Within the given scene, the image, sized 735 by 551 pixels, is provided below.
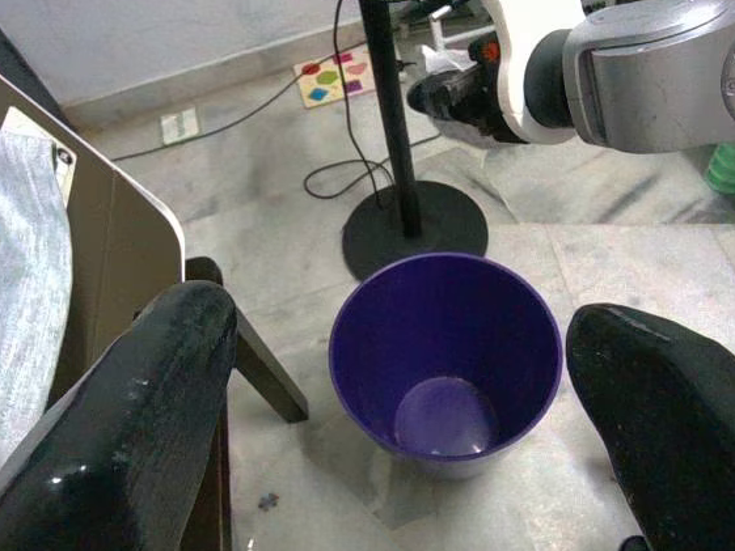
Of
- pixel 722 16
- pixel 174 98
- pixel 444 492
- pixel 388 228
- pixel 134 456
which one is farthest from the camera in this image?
pixel 174 98

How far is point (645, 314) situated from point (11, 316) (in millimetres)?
232

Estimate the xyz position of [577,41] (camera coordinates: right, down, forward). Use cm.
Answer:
(9.2, -10.4, 23.5)

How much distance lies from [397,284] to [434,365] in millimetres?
219

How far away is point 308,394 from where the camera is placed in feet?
3.015

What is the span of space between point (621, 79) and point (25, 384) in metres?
0.267

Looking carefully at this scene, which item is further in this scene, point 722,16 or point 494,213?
point 494,213

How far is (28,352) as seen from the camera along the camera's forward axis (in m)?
0.212

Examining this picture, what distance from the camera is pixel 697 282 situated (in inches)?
37.29

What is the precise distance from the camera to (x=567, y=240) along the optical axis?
3.380 ft

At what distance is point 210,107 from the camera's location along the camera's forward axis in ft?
4.515

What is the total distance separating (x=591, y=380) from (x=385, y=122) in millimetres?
794

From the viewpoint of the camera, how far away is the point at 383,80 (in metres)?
0.783

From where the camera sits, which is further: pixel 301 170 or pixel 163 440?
pixel 301 170

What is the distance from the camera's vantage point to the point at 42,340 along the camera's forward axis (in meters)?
0.218

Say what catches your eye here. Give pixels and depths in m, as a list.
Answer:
- bin [446,351]: 0.847 m

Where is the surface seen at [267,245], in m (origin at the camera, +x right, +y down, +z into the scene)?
(-0.208, -0.062, 1.102)

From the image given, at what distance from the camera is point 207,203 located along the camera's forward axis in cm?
118.9
